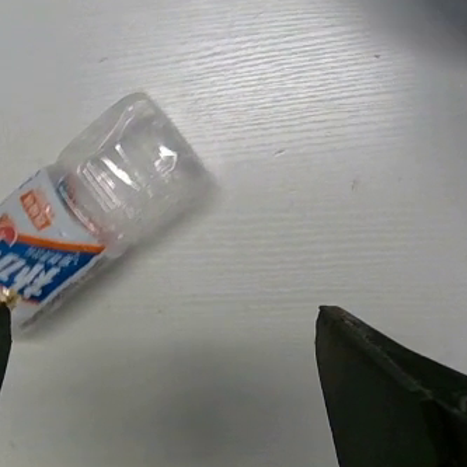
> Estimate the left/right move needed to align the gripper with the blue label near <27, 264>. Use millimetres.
77 mm to the left
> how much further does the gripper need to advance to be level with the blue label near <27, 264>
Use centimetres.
About 10.0 cm
